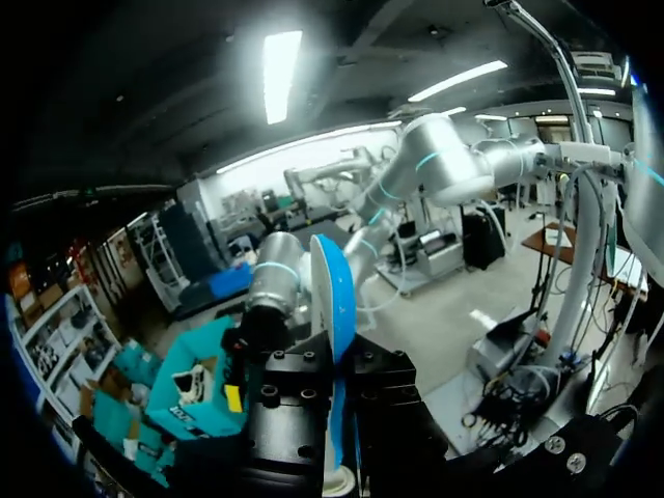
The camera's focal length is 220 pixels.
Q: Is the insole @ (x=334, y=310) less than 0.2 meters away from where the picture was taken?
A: Yes.
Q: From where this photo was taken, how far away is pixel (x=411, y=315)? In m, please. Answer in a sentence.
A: Looking through the camera, pixel (x=411, y=315) is about 1.68 meters away.
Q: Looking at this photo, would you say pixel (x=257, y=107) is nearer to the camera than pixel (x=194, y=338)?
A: No.
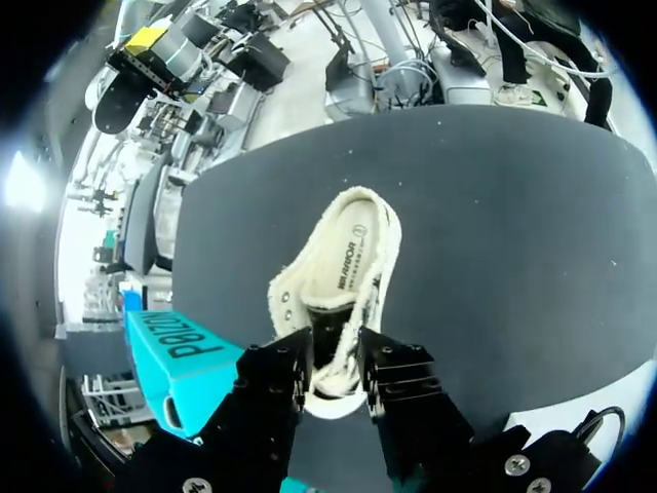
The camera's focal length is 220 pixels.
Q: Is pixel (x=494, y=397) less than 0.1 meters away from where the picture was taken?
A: No.
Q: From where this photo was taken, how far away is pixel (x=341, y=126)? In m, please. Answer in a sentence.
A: Looking through the camera, pixel (x=341, y=126) is about 0.28 meters away.
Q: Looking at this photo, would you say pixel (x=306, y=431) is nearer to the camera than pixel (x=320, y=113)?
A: Yes.
